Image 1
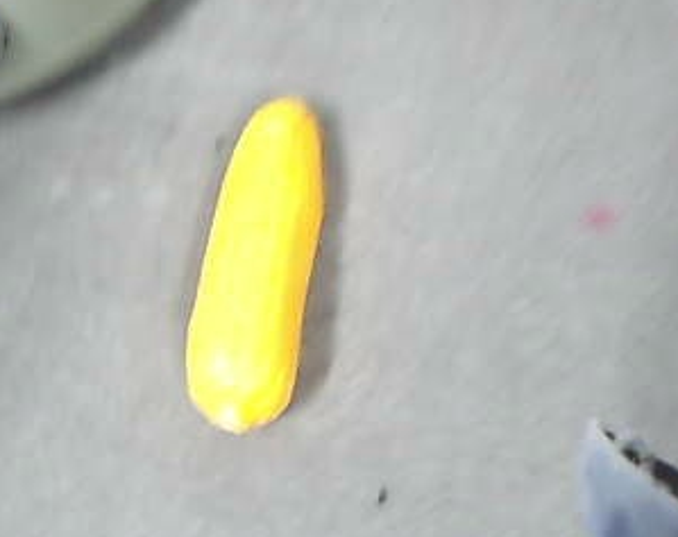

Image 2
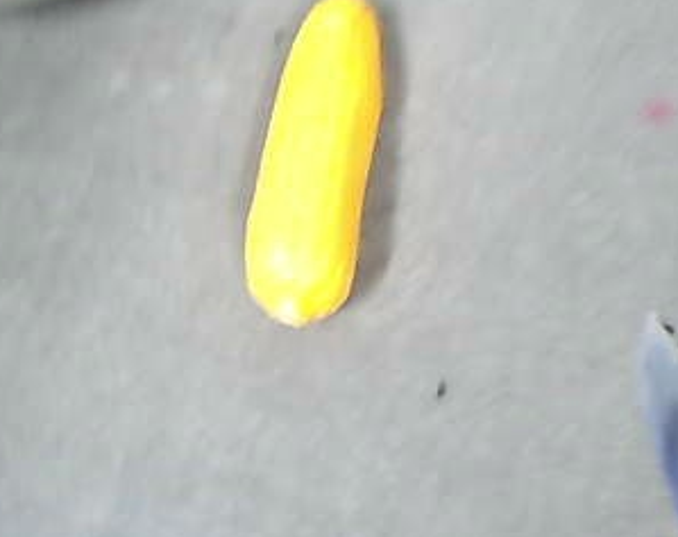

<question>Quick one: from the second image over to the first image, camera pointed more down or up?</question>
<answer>up</answer>
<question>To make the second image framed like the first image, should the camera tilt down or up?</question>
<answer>up</answer>
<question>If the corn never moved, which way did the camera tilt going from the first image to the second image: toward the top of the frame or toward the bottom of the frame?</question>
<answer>toward the bottom of the frame</answer>
